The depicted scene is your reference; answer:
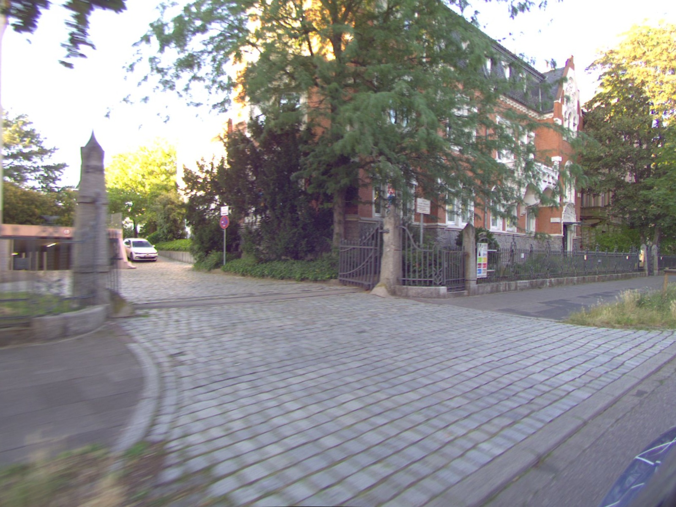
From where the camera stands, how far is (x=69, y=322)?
17.5 feet

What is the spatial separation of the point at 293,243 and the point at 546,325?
939cm

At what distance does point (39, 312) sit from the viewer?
5.55 m

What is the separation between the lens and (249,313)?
7526mm

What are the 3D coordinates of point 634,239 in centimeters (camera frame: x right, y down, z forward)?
(2393, -110, 3548)

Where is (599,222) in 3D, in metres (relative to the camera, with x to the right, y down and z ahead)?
(22.56, -2.62, 37.77)

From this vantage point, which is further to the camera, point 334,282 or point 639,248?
point 639,248

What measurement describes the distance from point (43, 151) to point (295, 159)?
3574 centimetres

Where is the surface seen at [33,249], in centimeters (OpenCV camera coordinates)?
(-386, -5, 508)

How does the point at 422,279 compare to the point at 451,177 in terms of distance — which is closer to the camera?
the point at 451,177

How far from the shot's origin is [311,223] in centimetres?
1537

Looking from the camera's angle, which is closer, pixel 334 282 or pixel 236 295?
pixel 236 295

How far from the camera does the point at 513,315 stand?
888cm

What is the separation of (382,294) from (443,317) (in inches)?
113

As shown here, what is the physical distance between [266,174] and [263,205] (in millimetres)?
1140

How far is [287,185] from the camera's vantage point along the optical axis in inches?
587

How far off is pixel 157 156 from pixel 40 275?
50480 mm

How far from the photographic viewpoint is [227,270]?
60.6 feet

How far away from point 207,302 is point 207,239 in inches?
492

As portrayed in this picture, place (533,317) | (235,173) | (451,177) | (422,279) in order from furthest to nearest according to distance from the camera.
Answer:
(235,173)
(422,279)
(451,177)
(533,317)

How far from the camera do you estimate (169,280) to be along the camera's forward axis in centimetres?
1351

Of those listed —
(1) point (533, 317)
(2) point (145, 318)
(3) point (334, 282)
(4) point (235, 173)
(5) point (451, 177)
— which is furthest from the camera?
(4) point (235, 173)

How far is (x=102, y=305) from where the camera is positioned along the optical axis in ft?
20.1
